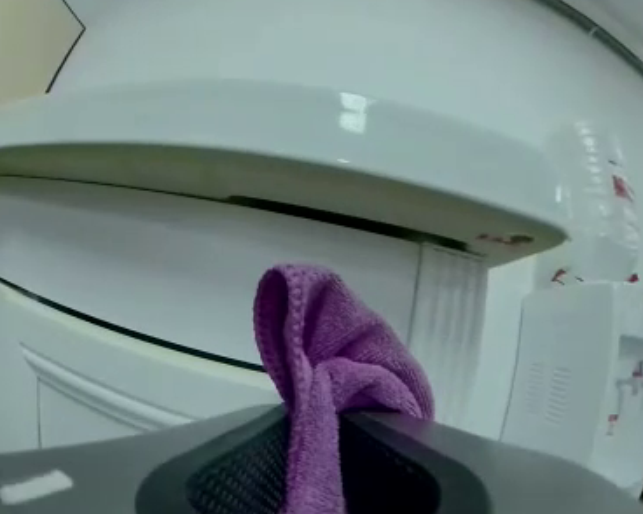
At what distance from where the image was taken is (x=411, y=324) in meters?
0.15

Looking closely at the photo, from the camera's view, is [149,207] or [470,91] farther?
[470,91]

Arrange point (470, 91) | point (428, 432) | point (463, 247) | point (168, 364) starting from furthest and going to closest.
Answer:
point (470, 91), point (463, 247), point (168, 364), point (428, 432)

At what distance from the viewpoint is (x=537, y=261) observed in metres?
0.62

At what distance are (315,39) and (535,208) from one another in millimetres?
993

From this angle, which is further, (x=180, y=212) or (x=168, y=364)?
(x=180, y=212)

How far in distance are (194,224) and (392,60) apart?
92.7 centimetres

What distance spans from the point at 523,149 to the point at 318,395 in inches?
6.12

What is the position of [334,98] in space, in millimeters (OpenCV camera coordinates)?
(6, -75, 116)

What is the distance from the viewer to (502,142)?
0.12 m

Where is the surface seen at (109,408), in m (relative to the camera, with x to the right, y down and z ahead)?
(-0.132, 0.090, 0.122)

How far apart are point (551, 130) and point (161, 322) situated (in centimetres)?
117.3

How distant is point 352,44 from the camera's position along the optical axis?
77.1cm

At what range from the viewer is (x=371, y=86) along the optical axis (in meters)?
0.73

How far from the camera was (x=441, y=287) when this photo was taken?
0.15 meters

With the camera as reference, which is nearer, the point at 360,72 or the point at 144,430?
the point at 144,430

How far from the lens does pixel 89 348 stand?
12.8 centimetres

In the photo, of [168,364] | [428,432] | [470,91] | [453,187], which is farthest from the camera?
[470,91]

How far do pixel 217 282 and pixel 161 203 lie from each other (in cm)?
6.7

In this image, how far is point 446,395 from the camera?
13.7 centimetres

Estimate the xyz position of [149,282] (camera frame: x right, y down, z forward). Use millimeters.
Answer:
(-107, 14, 148)

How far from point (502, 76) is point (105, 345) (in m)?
1.26

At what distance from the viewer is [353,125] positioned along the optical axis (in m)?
0.11
